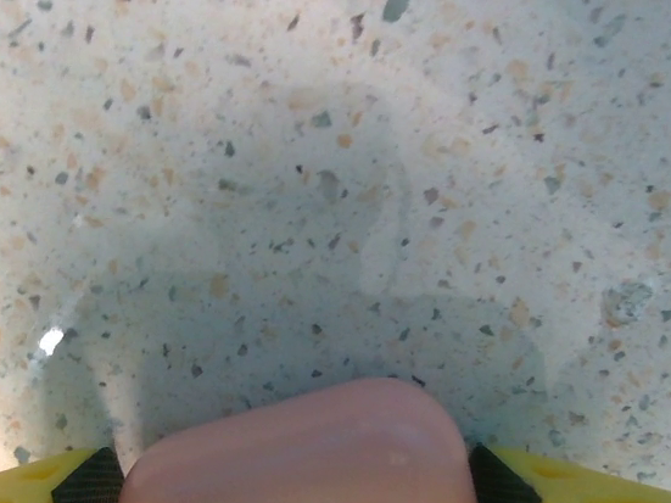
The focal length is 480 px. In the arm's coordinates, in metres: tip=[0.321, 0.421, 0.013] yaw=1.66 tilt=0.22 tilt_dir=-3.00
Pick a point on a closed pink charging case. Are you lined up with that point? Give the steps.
Closed pink charging case: at (300, 486)
Where the gripper would land: (290, 471)
Offset right in the picture ≈ 0.001 m
Offset up in the picture ≈ 0.011 m, ignoring height (the point only appears below the landing spot because of the viewpoint)
Picture right, in the arm's axes = (cos(yaw), sin(yaw)) = (cos(1.66), sin(1.66)) = (-0.089, 0.996)
Picture up, in the arm's axes = (-sin(yaw), cos(yaw)) = (-0.996, -0.089)
Move = offset right * picture right + offset up * picture up = 0.001 * (-0.089, 0.996) + 0.011 * (-0.996, -0.089) = (-0.011, 0.000) m
Goal = tip + move = (0.321, 0.421) + (-0.011, 0.000) = (0.310, 0.421) m
Distance to move = sqrt((-0.011)^2 + 0.000^2) = 0.011 m
Lined up (within 0.02 m)? 0.011 < 0.02, so yes
